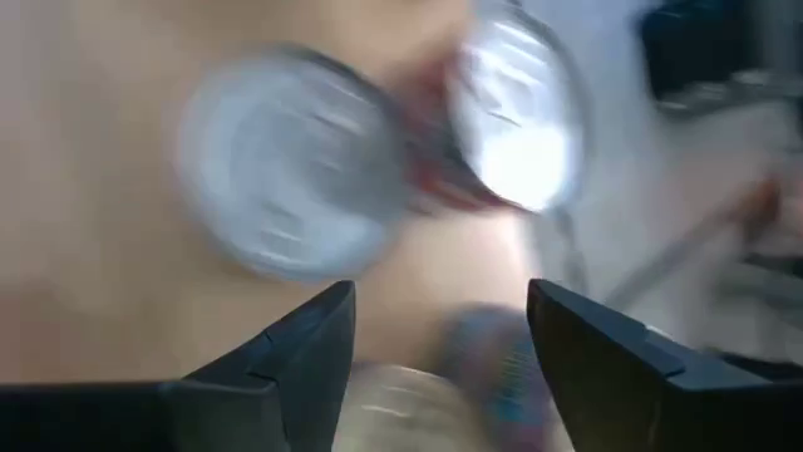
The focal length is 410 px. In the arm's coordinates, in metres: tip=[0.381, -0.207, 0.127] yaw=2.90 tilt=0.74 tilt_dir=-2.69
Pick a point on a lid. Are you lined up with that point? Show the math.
Lid: pixel (291, 163)
Going straight down, the gripper lands at: (318, 281)
Gap right in the picture ≈ -0.025 m
Gap up in the picture ≈ 0.043 m
Picture right, in the arm's axes = (cos(yaw), sin(yaw)) = (cos(2.90), sin(2.90)) = (-0.971, 0.239)
Picture up, in the arm's axes = (-sin(yaw), cos(yaw)) = (-0.239, -0.971)
Move = gap right × picture right + gap up × picture up = -0.025 × (-0.971, 0.239) + 0.043 × (-0.239, -0.971) = (0.014, -0.048) m
New position = tip + move = (0.381, -0.207) + (0.014, -0.048) = (0.395, -0.255) m
Length of the move = √(0.014² + (-0.048)²) = 0.050 m
Lined up (within 0.02 m)? 0.050 ≥ 0.02, so no
